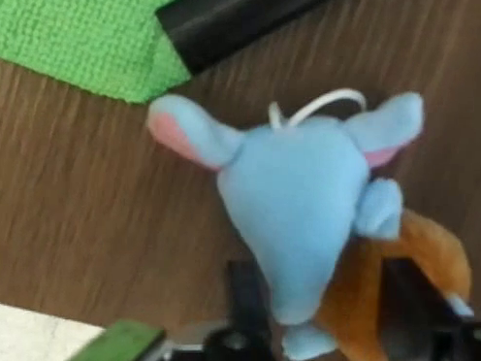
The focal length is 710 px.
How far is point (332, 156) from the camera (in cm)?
17.1
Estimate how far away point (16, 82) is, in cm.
18.6
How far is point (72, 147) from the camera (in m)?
0.19
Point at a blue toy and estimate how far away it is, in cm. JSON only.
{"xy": [303, 196], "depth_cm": 16.9}
